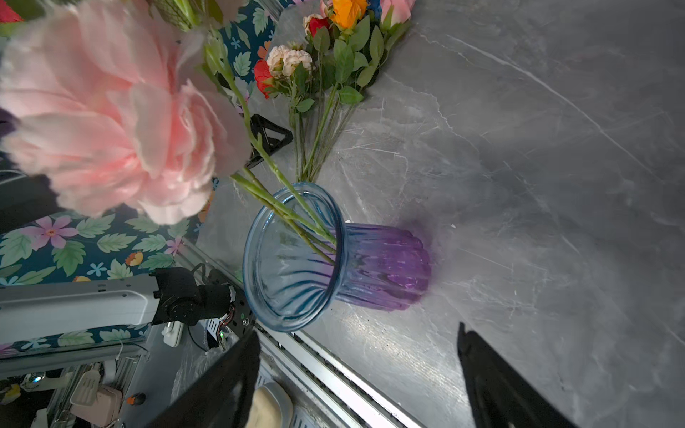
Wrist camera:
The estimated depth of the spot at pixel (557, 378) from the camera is 24 centimetres.
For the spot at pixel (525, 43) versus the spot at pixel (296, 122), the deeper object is the spot at pixel (296, 122).
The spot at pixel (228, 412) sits 8 centimetres from the camera.
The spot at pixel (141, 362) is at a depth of 65 centimetres.
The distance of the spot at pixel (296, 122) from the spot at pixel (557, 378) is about 58 centimetres.
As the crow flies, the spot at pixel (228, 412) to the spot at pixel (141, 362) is 86 centimetres.
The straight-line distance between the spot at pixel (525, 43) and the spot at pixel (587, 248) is 27 centimetres.
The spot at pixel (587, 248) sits 25 centimetres from the camera.
